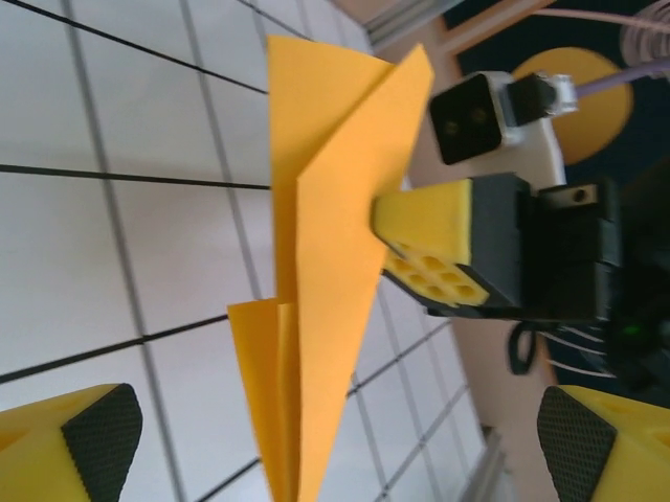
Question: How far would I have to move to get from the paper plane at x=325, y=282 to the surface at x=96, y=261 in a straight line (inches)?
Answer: Around 6.0 inches.

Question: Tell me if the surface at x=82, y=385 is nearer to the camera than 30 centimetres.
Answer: Yes.

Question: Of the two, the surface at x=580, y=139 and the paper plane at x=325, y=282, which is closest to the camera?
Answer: The paper plane at x=325, y=282.

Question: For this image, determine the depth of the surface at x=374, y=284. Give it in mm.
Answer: Around 162 millimetres.

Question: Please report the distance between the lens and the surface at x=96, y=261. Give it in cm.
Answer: Around 22.9 centimetres.

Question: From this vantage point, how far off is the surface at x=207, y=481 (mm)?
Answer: Around 247 millimetres.

